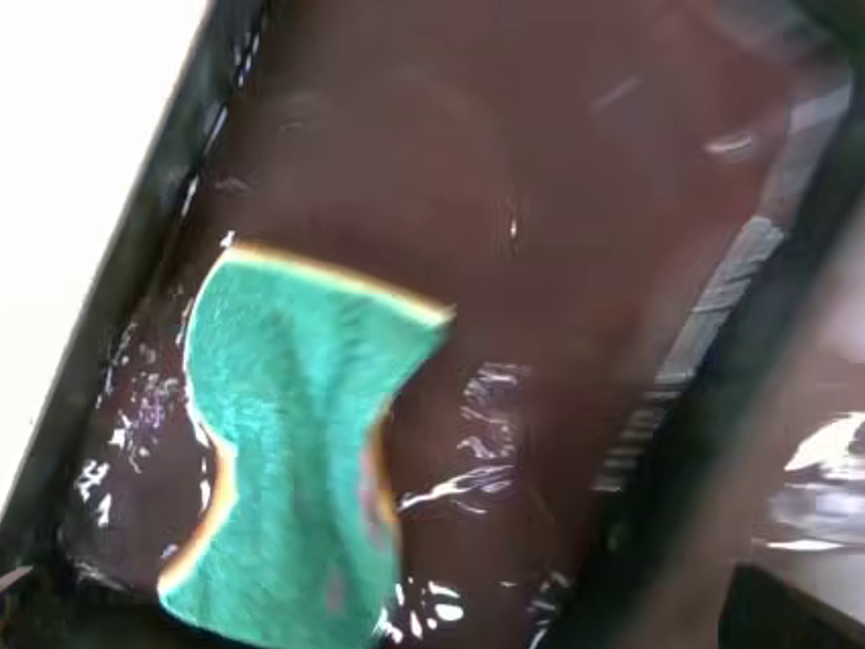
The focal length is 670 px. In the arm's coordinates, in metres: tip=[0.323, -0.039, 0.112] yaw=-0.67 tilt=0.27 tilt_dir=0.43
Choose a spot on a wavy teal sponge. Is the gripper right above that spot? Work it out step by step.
Wavy teal sponge: at (313, 337)
Spot straight below the gripper: (348, 411)
Offset right in the image ≈ -0.010 m
Offset up in the image ≈ 0.020 m
Image right, in the arm's axes = (cos(yaw), sin(yaw)) = (cos(-0.67), sin(-0.67)) = (0.784, -0.621)
Image up, in the arm's axes = (-sin(yaw), cos(yaw)) = (0.621, 0.784)
Move = offset right · image right + offset up · image up = -0.010 · (0.784, -0.621) + 0.020 · (0.621, 0.784) = (0.005, 0.022) m
Target = tip + move = (0.323, -0.039) + (0.005, 0.022) = (0.328, -0.017) m
Distance to move = √(0.005² + 0.022²) = 0.023 m
Lined up (within 0.02 m)? 0.023 ≥ 0.02, so no
